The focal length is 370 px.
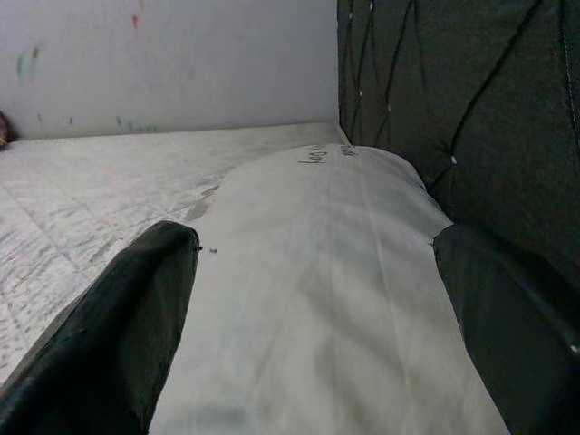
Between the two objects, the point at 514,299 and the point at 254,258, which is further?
the point at 254,258

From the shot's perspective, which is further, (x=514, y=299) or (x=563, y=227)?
(x=563, y=227)

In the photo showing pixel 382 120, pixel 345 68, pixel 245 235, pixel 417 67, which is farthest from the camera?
pixel 345 68

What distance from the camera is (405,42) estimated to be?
1.720ft

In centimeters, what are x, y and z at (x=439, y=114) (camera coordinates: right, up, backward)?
(16.9, 11.3, -41.8)

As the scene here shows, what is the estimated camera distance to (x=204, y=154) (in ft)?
3.399

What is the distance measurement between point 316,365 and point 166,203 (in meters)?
0.639

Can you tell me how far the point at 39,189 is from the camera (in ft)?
2.871

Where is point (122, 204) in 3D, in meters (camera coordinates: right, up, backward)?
(-0.346, 0.020, -0.762)

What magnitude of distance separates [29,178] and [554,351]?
1.150 metres

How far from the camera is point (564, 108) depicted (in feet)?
0.749

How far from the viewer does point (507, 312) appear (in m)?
0.072

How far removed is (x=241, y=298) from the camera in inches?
9.07

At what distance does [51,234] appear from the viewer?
0.660m

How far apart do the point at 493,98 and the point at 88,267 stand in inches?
22.06

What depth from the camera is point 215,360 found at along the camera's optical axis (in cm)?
19.5

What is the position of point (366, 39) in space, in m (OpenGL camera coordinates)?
(0.159, 0.362, -0.764)

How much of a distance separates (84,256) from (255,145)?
60.9cm

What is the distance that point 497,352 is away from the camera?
0.077 metres

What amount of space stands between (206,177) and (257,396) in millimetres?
744

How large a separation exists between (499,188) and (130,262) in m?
0.308

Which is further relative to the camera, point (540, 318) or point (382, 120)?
point (382, 120)

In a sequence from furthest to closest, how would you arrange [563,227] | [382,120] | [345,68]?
1. [345,68]
2. [382,120]
3. [563,227]
